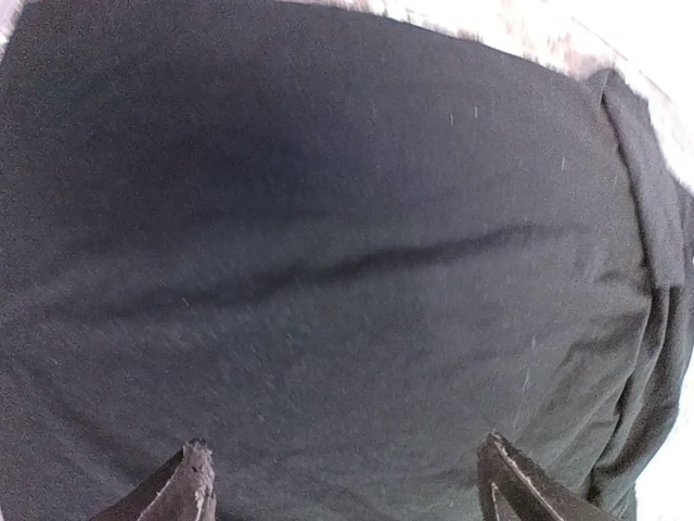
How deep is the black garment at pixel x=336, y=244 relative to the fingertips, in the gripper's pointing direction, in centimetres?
12.2 centimetres more.
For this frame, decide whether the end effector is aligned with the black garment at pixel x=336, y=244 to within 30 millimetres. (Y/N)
Y
